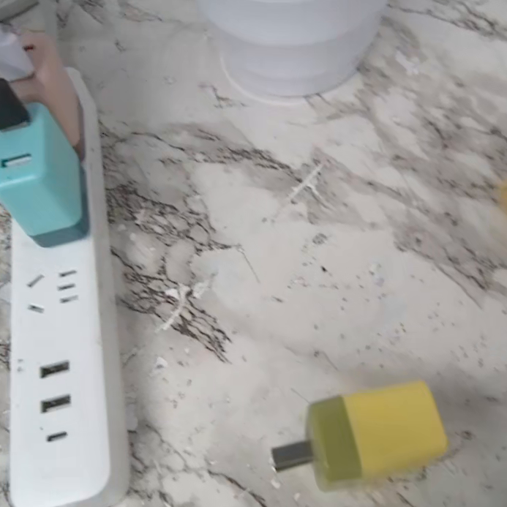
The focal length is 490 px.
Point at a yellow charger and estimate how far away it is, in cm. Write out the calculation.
Position in the image: (377, 431)
Edge pixels: (272, 455), (442, 421)
Size in the image = √((442 - 272)² + (455 - 421)²) = 173 px
Actual size ≈ 6.3 cm
Depth = focal length × actual size / size in the image = 490 × 6.3 / 173 = 17.8 cm
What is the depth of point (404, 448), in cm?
16.8
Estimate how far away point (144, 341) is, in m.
0.24
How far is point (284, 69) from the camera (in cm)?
26.7
